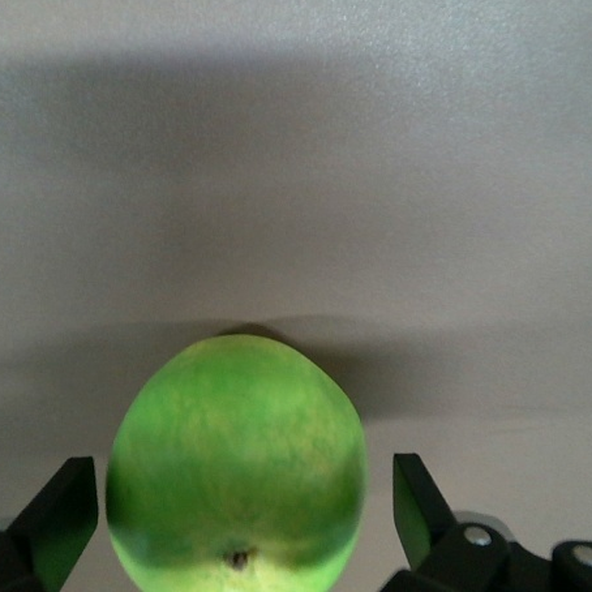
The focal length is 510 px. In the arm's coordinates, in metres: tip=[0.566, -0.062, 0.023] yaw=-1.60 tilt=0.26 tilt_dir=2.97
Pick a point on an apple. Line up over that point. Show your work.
Apple: at (239, 468)
Spot straight below the gripper: (245, 464)
Error right in the picture ≈ 0.002 m
Error up in the picture ≈ 0.027 m
Picture right, in the arm's axes = (cos(yaw), sin(yaw)) = (cos(-1.60), sin(-1.60)) = (-0.029, -1.000)
Picture up, in the arm's axes = (-sin(yaw), cos(yaw)) = (1.000, -0.029)
Move = error right × picture right + error up × picture up = 0.002 × (-0.029, -1.000) + 0.027 × (1.000, -0.029) = (0.027, -0.003) m
Goal = tip + move = (0.566, -0.062) + (0.027, -0.003) = (0.593, -0.065) m
Length of the move = √(0.027² + (-0.003)²) = 0.027 m
Lined up before the move (within 0.02 m)? 0.027 ≥ 0.02, so no
